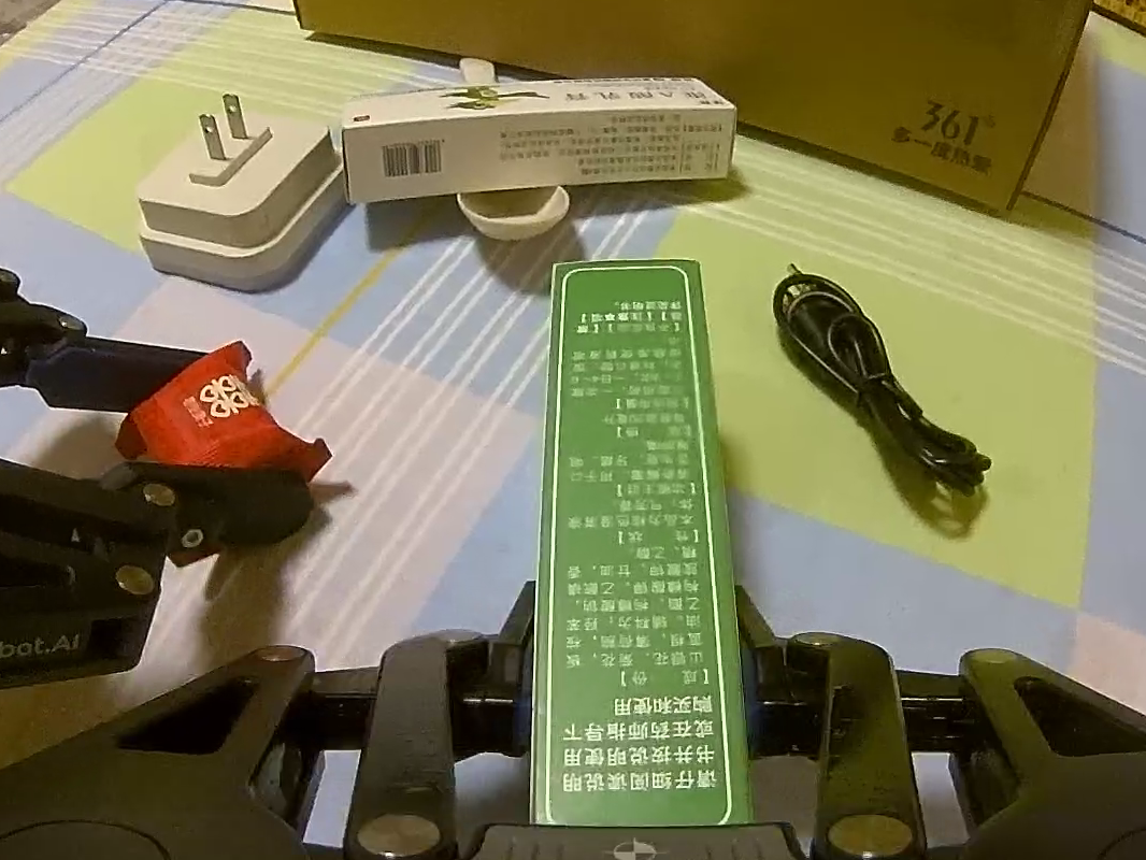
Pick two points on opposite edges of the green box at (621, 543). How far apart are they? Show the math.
True span ≈ 2.7 cm
Edge pixels: (540, 543), (731, 543)
Apparent span = 731 − 540 = 191 px
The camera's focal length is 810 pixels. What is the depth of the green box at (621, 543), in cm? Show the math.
Distance = focal length × true span / apparent span = 810 × 2.7 / 191 = 11.5 cm
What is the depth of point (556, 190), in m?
0.252
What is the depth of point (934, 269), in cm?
25.6
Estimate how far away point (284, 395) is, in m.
0.215
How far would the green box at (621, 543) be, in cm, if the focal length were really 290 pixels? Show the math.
Distance = focal length × true span / apparent span = 290 × 2.7 / 191 = 4.1 cm
